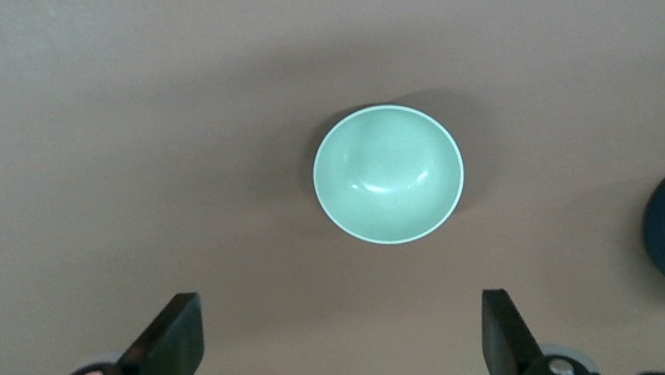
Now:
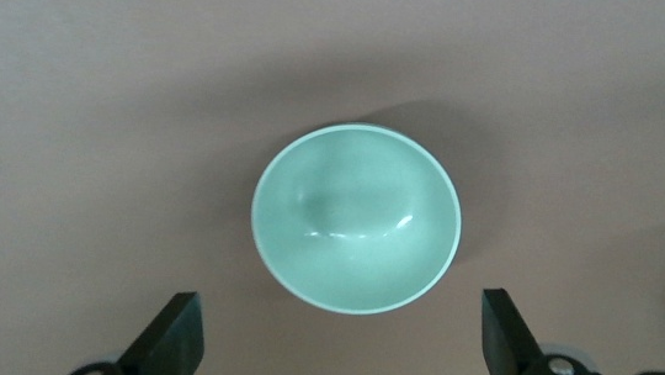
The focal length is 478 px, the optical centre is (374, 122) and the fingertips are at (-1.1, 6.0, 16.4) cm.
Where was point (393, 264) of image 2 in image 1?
[412, 208]
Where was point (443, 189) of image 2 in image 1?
[451, 152]
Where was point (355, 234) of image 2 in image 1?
[384, 186]
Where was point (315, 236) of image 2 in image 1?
[355, 188]
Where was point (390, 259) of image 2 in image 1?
[410, 204]
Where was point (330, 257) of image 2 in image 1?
[365, 201]
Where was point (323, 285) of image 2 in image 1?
[361, 221]
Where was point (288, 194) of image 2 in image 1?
[337, 156]
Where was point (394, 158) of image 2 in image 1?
[414, 129]
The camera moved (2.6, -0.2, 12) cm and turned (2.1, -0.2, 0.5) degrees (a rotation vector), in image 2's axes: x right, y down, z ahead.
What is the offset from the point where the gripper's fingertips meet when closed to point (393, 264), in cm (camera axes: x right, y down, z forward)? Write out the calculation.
In image 1: (412, 208)
Lens distortion: small
Corrected for the turn = (412, 208) rotated by (-2.1, 0.2, -0.5) degrees = (415, 226)
Shift in y = 226 - 264 = -38 px
Pixels from centre = 226 - 122 = 104 px
Depth = (focal length × move down - pixels from centre × move ahead) / shift = (478 × (-0.2) - 104 × 12) / (-38) = (-95.6 - 1248) / (-38) = -1343.6 / (-38) = 35.4 cm
Right of the camera = (x - centre x) × depth / focal length = (393 - 374) × 35.4 / 478 = 1.4 cm
Down from the camera = (y - centre y) × depth / focal length = (264 - 122) × 35.4 / 478 = 10.5 cm
From the fingertips = (right, down, depth) - fingertips = (1.4, 10.5, 35.4) - (-1.1, 6.0, 16.4) = (2.5, 4.5, 19.0) cm
Would the fingertips close on that exact spot? no
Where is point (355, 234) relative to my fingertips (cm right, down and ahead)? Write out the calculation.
In image 1: (384, 186)
Lens distortion: small
Corrected for the turn = (384, 186) rotated by (-2.1, 0.2, -0.5) degrees = (386, 204)
Shift in x = 386 - 355 = 31 px
Pixels from centre = 386 - 374 = 12 px
Depth = (focal length × move right - pixels from centre × move ahead) / shift = (478 × 2.6 - 12 × 12) / 31 = (1242.8 - 144) / 31 = 1098.8 / 31 = 35.4 cm
Right of the camera = (x - centre x) × depth / focal length = (355 - 374) × 35.4 / 478 = -1.4 cm
Down from the camera = (y - centre y) × depth / focal length = (234 - 122) × 35.4 / 478 = 8.3 cm
From the fingertips = (right, down, depth) - fingertips = (-1.4, 8.3, 35.4) - (-1.1, 6.0, 16.4) = (-0.3, 2.3, 19.0) cm
Would the fingertips close on that exact spot? no
